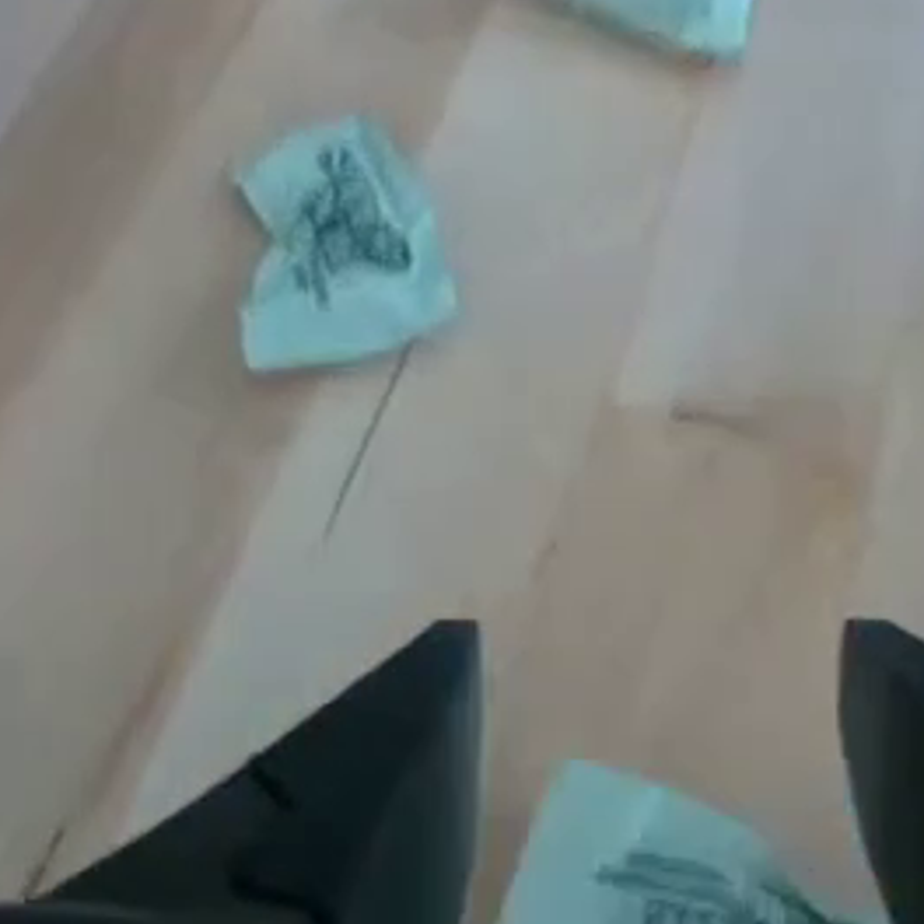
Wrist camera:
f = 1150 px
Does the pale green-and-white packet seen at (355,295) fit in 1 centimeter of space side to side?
no
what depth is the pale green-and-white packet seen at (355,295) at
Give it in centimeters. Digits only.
18
